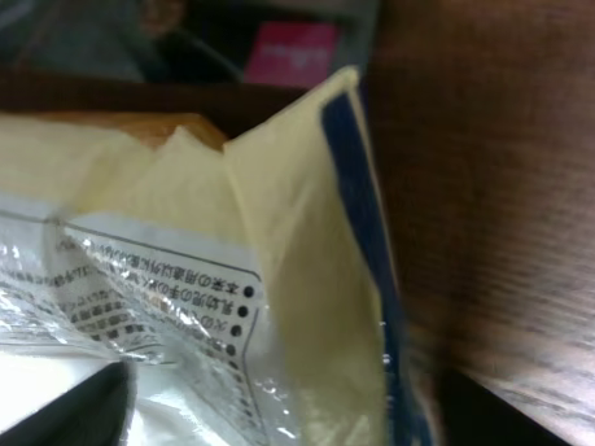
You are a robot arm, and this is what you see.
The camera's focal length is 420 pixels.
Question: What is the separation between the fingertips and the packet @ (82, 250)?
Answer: Approx. 5.1 centimetres

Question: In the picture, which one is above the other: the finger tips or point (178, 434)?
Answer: The finger tips

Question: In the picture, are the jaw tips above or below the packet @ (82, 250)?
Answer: Below

